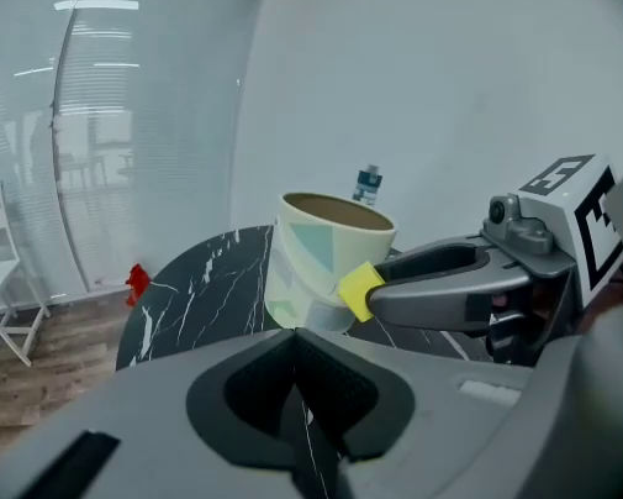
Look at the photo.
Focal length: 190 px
**From this vantage point, how far off is pixel (x=365, y=273)? [millimeters] Roughly is fine.**
137 mm.

**Depth ordering question: pixel (x=348, y=173) in front of pixel (x=268, y=257) relative to the camera? (yes/no)**
No.

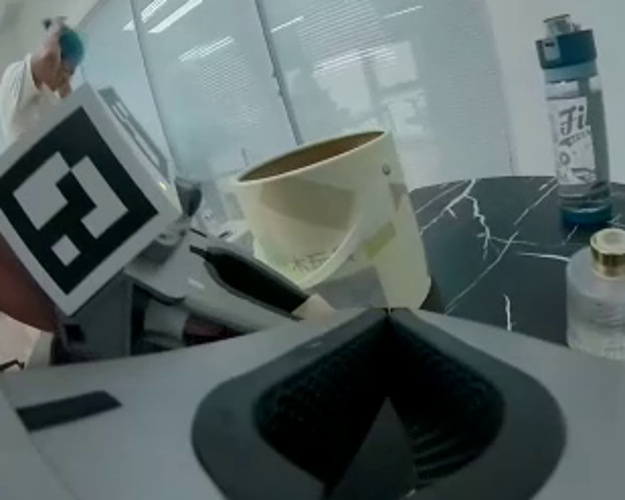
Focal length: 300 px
**From this vantage point, how far off is pixel (x=470, y=142)? [millimeters] Roughly is fine.**
1175 mm.

**Depth ordering question: pixel (x=261, y=130) in front of pixel (x=225, y=193) relative to the camera? (yes/no)**
Yes.

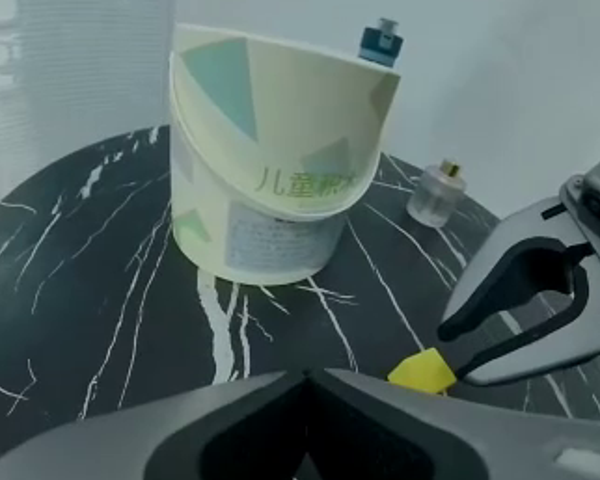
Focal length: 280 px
**From this vantage point, how far off is pixel (x=489, y=350)? [millimeters] Roughly is fine.**
136 mm.

**Depth ordering question: pixel (x=282, y=213) in front of pixel (x=442, y=140) relative to the camera? (yes/no)**
Yes.

